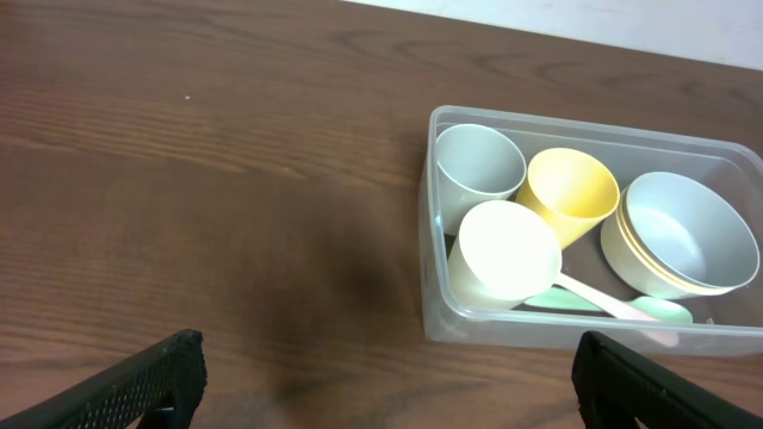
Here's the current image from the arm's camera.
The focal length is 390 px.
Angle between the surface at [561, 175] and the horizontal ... 53°
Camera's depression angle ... 56°
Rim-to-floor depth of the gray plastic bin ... 98 mm
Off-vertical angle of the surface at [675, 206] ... 11°
